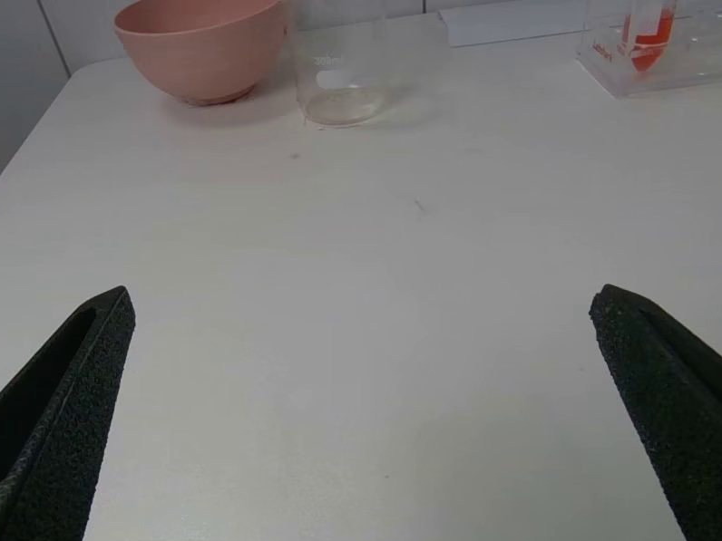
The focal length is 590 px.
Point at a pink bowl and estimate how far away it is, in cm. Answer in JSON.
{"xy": [203, 43], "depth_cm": 44.5}
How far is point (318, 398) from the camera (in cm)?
26.8
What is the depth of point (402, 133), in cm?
42.4
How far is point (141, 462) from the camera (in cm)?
25.7
